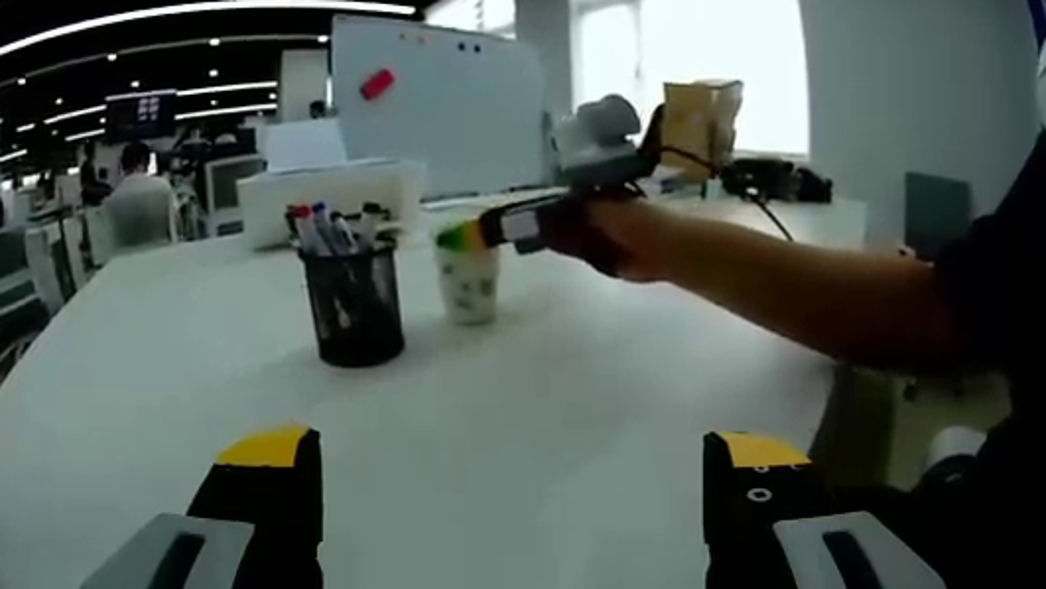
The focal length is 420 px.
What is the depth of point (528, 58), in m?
1.56
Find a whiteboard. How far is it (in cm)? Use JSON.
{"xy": [463, 103], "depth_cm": 140.2}
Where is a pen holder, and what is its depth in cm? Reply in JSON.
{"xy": [355, 302], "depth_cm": 31.7}
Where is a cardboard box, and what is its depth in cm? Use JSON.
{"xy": [700, 109], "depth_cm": 146.7}
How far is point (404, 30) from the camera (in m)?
1.21
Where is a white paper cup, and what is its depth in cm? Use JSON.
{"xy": [469, 272], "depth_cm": 39.4}
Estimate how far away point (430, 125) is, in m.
1.33
